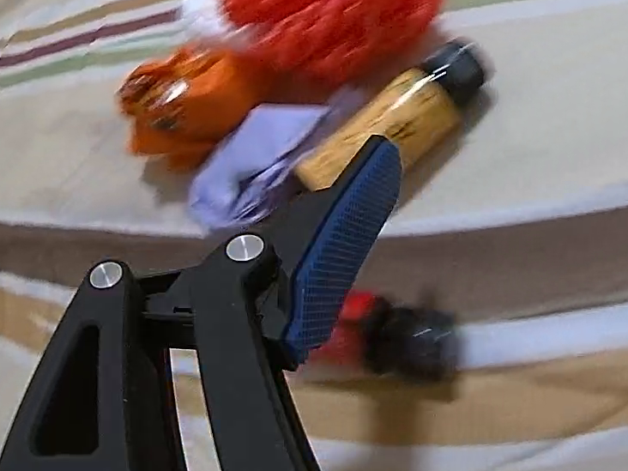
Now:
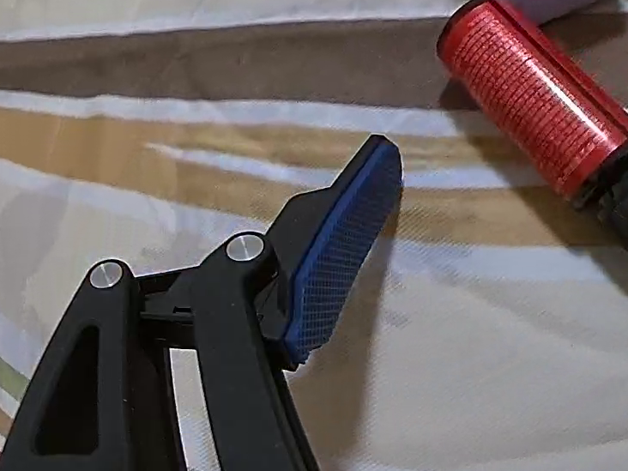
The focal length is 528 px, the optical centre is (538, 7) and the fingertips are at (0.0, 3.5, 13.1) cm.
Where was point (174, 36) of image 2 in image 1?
[40, 231]
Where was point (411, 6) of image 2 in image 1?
[169, 222]
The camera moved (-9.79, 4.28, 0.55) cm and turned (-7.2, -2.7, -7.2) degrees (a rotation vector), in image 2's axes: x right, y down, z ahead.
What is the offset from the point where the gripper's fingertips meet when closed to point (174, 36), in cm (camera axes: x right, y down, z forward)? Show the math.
Same point in image 1: (40, 231)
Lens distortion: too large to triangulate
Depth ≈ 15.1 cm
Right of the camera ≈ -12.6 cm
Down from the camera ≈ 1.0 cm
Offset = (right, down, depth) - fingertips = (-12.6, 1.0, 15.1) - (0.0, 3.5, 13.1) = (-12.6, -2.5, 2.0) cm
Between the fingers? no
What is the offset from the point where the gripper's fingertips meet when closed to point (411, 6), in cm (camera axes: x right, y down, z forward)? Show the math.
Same point in image 1: (169, 222)
Lens distortion: too large to triangulate
Depth ≈ 15.4 cm
Right of the camera = (x - centre x) * depth / focal length = (411 - 538) * 15.4 / 528 = -3.7 cm
Down from the camera = (y - centre y) * depth / focal length = (6 - 7) * 15.4 / 528 = 0.0 cm
Offset = (right, down, depth) - fingertips = (-3.7, 0.0, 15.4) - (0.0, 3.5, 13.1) = (-3.7, -3.5, 2.3) cm
Between the fingers? no
